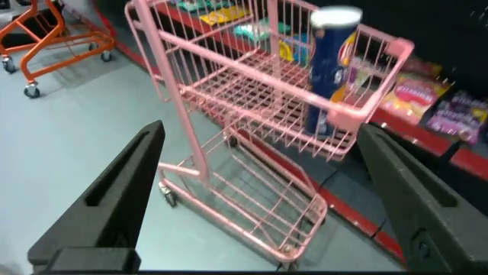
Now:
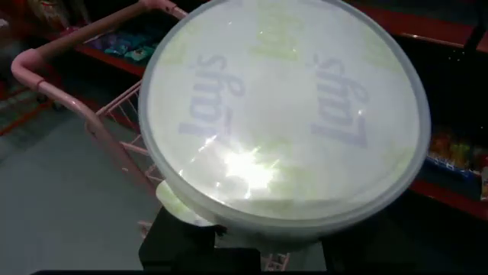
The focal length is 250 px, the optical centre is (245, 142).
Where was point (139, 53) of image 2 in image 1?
[192, 3]
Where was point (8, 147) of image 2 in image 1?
[55, 84]
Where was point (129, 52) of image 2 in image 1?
[183, 1]
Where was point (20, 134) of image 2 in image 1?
[68, 75]
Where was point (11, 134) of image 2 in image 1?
[61, 74]
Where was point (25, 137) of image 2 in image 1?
[72, 79]
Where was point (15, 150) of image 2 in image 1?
[61, 88]
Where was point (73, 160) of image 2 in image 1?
[109, 105]
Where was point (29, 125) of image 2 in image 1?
[77, 69]
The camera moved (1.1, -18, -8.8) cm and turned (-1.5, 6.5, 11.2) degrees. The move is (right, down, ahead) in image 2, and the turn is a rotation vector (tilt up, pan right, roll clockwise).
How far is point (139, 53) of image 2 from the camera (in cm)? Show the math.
Match in image 1: (192, 3)
Lens distortion: small
With the camera's turn undone = (192, 3) rotated by (1.5, -6.5, -11.2) degrees = (132, 5)
Shift in y = 5 - 53 = -48 px
Pixels from centre = 5 - 142 = -137 px
Depth = (focal length * move down - pixels from centre * move ahead) / shift = (250 * (-18) - (-137) * (-8.8)) / (-48) = (-4500 - 1205.6) / (-48) = -5705.6 / (-48) = 118.9 cm
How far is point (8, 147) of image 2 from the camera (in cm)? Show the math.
Match in image 1: (55, 84)
Lens distortion: small
With the camera's turn undone = (55, 84) rotated by (1.5, -6.5, -11.2) degrees = (-5, 116)
Shift in y = 116 - 147 = -31 px
Pixels from centre = 116 - 142 = -26 px
Depth = (focal length * move down - pixels from centre * move ahead) / shift = (250 * (-18) - (-26) * (-8.8)) / (-31) = (-4500 - 228.8) / (-31) = -4728.8 / (-31) = 152.5 cm
